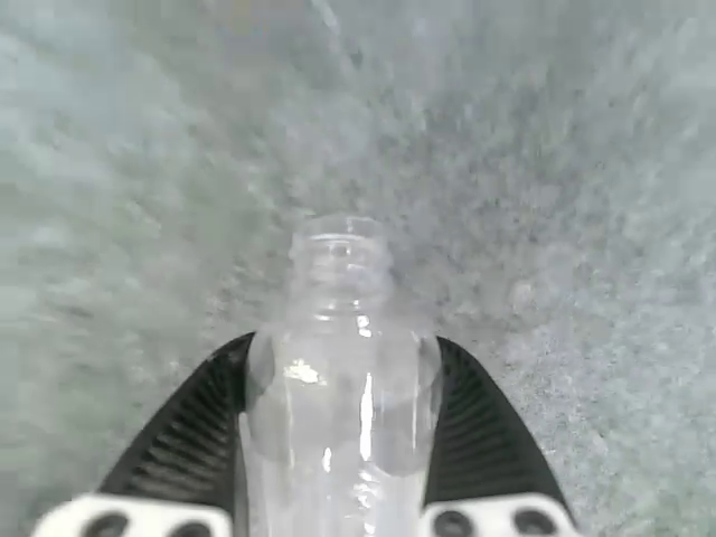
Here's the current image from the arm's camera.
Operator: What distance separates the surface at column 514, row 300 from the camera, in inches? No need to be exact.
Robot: 7 inches
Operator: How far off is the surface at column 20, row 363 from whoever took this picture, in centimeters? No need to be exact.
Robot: 16 centimeters
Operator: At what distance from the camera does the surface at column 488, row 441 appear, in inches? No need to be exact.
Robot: 4 inches
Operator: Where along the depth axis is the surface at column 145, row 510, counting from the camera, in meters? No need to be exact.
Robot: 0.08 meters
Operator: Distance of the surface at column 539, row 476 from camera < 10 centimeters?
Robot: Yes
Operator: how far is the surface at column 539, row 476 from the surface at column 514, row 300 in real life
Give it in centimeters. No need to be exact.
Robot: 11 centimeters
